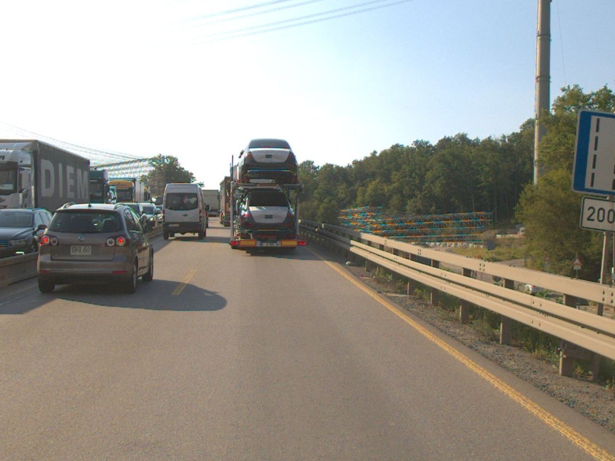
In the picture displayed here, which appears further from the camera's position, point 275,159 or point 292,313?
point 275,159

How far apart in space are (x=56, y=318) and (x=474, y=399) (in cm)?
682

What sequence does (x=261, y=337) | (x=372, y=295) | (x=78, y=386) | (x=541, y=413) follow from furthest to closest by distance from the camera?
(x=372, y=295), (x=261, y=337), (x=78, y=386), (x=541, y=413)

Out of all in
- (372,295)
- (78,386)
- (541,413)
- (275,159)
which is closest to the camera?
(541,413)

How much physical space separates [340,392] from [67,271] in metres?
7.73

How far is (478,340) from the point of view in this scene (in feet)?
34.3

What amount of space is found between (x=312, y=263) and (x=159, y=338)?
44.8ft

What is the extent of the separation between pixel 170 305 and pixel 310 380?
5991 millimetres

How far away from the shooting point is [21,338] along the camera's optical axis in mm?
9684

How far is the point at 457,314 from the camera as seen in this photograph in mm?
12766

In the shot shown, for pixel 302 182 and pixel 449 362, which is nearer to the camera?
pixel 449 362

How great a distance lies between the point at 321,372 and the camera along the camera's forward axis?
26.1 ft

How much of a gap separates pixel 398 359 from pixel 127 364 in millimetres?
2836

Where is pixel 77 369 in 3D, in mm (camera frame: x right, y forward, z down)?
(-2202, 7830, 1267)

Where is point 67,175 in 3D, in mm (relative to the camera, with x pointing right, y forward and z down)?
(-11493, 39031, -2493)

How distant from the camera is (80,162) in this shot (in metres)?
42.8

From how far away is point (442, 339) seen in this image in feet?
33.6

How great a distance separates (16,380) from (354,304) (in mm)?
7304

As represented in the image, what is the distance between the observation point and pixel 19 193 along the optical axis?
30158 mm

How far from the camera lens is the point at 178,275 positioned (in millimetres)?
19434

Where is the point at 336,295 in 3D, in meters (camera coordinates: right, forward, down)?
(0.53, 15.07, 1.14)

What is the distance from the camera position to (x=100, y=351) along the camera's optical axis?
29.1ft

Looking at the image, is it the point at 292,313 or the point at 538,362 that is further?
the point at 292,313
